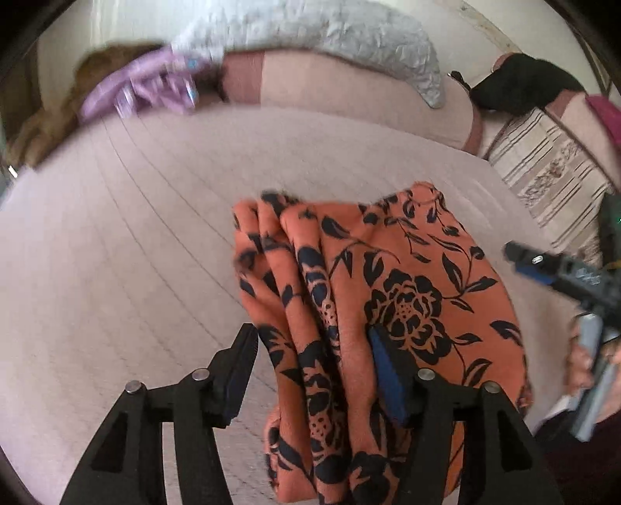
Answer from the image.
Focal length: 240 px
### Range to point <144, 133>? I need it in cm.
27.8 centimeters

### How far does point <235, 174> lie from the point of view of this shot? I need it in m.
0.260 meters

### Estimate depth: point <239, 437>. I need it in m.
0.121 meters

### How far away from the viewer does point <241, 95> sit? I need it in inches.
15.7 inches

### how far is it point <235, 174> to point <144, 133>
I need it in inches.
8.5 inches

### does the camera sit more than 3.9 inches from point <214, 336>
yes

